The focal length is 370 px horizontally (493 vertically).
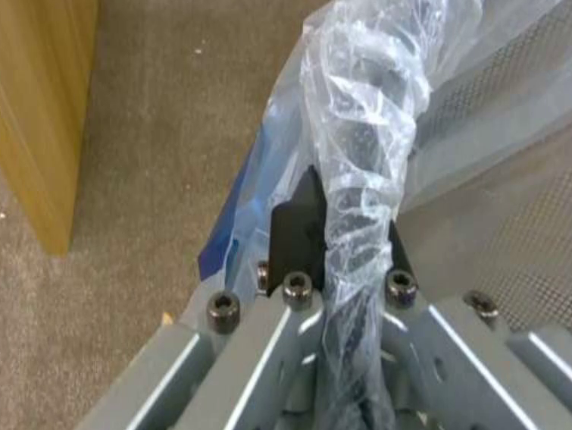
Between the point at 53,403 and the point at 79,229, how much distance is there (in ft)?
0.494

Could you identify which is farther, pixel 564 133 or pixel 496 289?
pixel 496 289

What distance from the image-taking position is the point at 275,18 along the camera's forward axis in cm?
67.6

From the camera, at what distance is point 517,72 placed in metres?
0.177

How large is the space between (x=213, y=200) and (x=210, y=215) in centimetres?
1.7

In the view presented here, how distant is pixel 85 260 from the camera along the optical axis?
438 mm

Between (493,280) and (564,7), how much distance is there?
0.402 ft

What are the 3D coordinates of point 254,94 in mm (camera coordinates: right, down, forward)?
(-51, -146, 591)

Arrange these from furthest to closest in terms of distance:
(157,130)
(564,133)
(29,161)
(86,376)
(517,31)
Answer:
(157,130), (86,376), (29,161), (564,133), (517,31)

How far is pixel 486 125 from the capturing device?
0.638ft

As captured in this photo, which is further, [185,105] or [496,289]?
[185,105]

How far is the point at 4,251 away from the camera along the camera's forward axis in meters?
0.422

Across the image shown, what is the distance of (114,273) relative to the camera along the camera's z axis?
43.8cm

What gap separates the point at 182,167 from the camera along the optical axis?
0.513 metres

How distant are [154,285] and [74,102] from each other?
208 mm

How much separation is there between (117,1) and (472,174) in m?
0.613

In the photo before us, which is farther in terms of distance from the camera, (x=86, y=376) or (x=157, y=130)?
(x=157, y=130)

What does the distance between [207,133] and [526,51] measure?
0.440m

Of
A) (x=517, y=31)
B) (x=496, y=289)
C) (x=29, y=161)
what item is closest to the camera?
(x=517, y=31)

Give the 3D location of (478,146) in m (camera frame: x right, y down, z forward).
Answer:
(0.107, -0.028, 0.201)

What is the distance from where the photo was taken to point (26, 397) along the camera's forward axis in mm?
373

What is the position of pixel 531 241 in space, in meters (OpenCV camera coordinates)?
(0.145, 0.012, 0.214)

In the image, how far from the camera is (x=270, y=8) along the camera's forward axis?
68.2cm
